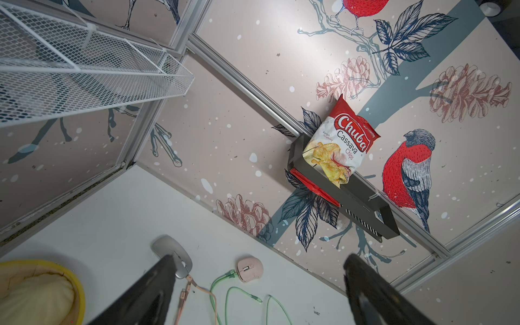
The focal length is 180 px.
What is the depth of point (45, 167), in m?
0.36
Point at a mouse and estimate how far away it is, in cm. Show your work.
Pixel: (165, 246)
Opposite edges: (157, 238), (189, 272)
Size in pixels = √((189 − 157)² + (272 − 238)²) = 47 px
Actual size ≈ 11.2 cm
Distance = focal length × actual size / size in pixels = 180 × 11.2 / 47 = 42.9 cm
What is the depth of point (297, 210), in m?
0.73
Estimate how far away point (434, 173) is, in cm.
65.6
